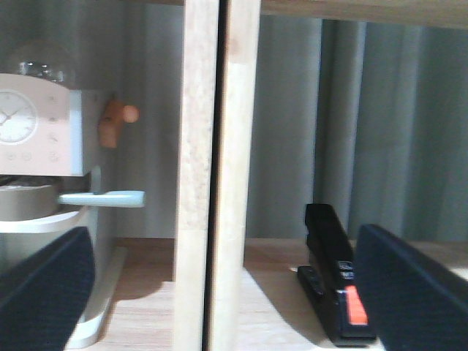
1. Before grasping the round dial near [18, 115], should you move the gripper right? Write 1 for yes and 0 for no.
0
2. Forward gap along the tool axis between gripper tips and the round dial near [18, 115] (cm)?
16.6 centimetres or so.
